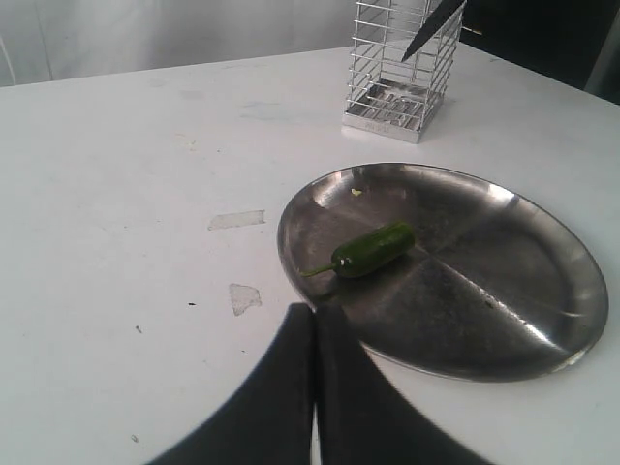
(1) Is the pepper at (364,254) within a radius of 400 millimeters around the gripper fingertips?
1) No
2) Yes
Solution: 2
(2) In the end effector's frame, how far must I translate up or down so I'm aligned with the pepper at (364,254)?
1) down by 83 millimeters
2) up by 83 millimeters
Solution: 1
